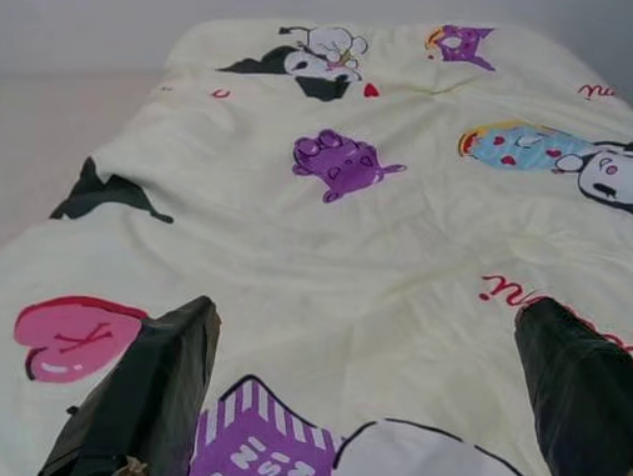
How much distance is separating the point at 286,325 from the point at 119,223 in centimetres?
16.8

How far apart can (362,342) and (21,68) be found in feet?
2.954

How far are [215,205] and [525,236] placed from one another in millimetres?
241

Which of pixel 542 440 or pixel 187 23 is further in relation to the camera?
pixel 187 23

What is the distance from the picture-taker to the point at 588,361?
79 millimetres

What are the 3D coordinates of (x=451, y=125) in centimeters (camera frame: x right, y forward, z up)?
(14.5, 55.0, 12.1)

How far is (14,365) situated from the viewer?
0.837 ft

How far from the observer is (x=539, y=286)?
327 mm

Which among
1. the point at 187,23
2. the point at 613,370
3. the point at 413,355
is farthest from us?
the point at 187,23

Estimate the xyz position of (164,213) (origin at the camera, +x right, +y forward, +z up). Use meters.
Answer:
(-0.123, 0.408, 0.020)

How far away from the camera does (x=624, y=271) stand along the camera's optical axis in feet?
1.106

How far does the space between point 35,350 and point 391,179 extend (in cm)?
31.1

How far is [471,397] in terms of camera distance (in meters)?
0.245

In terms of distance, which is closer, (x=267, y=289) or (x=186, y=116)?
(x=267, y=289)

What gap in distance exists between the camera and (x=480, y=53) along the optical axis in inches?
29.08

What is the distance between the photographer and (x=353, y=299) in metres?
0.314

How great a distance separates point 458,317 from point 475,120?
1.078 feet

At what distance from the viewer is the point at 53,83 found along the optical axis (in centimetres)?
85.9

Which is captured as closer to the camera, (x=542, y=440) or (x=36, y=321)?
(x=542, y=440)

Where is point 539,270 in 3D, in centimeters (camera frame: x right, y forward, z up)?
(15.2, 34.3, -2.2)

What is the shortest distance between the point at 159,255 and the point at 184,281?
0.037 metres

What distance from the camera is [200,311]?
0.327ft

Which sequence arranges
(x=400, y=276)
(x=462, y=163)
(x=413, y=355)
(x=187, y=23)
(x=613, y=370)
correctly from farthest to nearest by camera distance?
(x=187, y=23) > (x=462, y=163) > (x=400, y=276) > (x=413, y=355) > (x=613, y=370)
